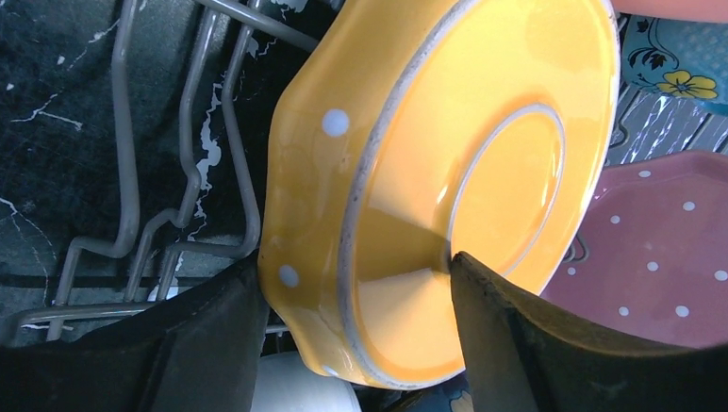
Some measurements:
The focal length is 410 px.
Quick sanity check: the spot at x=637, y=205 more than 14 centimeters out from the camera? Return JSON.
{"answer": true}

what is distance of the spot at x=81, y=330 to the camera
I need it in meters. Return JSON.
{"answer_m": 0.138}

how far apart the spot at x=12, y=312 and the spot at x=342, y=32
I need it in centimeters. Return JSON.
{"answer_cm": 12.8}

